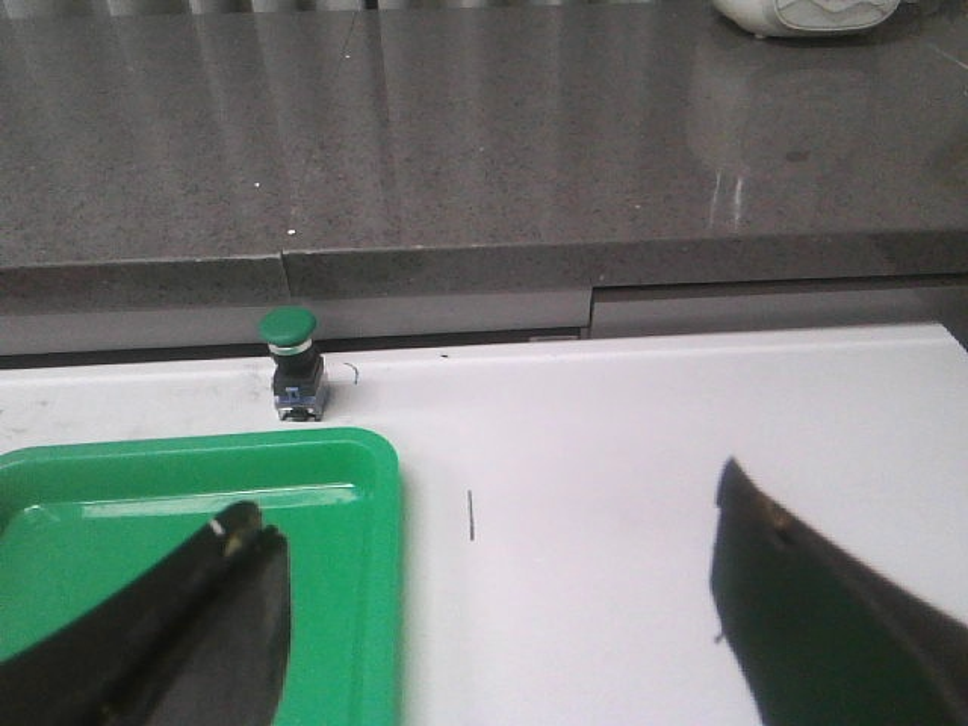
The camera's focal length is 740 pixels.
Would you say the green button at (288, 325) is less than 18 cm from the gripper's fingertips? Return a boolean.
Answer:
false
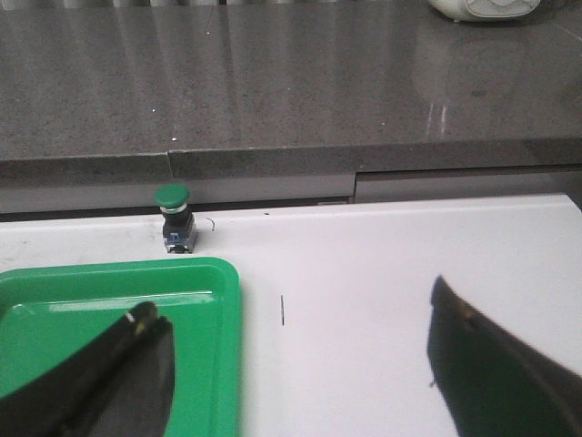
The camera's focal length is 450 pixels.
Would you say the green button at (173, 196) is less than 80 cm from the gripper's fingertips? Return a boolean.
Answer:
true
